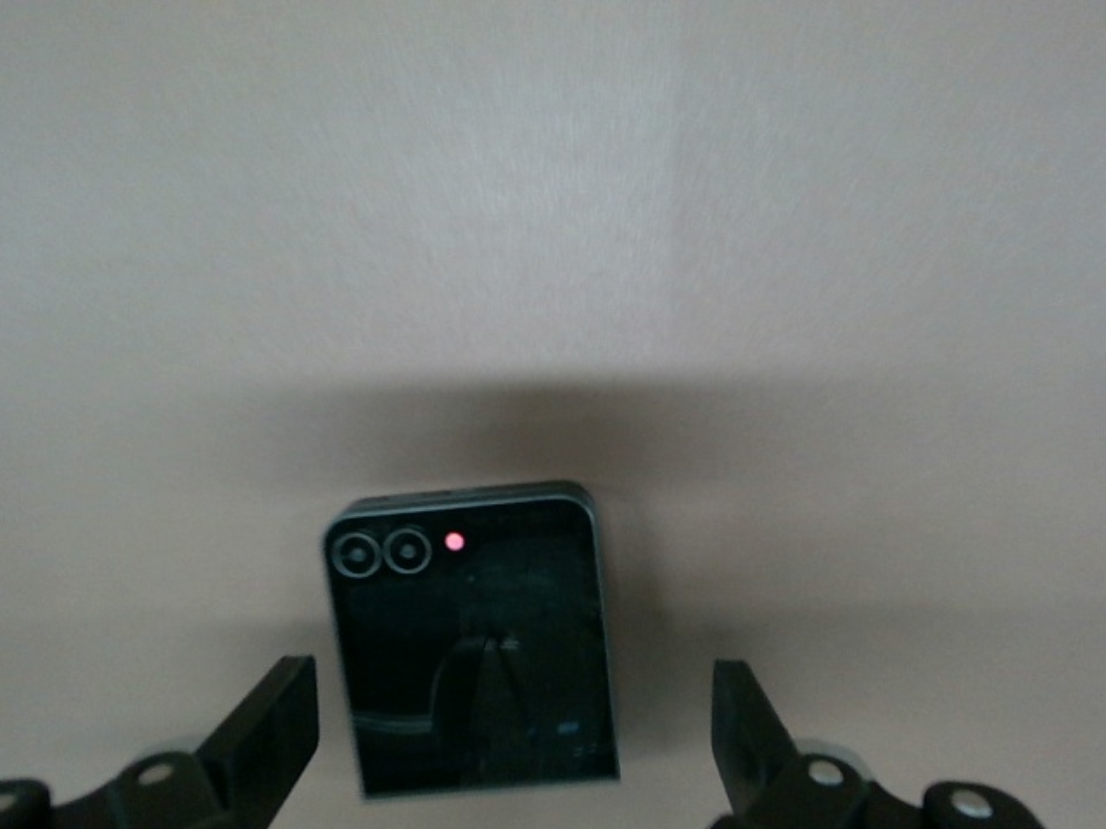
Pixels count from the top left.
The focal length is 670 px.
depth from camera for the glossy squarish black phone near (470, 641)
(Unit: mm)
168 mm
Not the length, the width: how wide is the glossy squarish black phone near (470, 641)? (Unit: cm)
6.8 cm
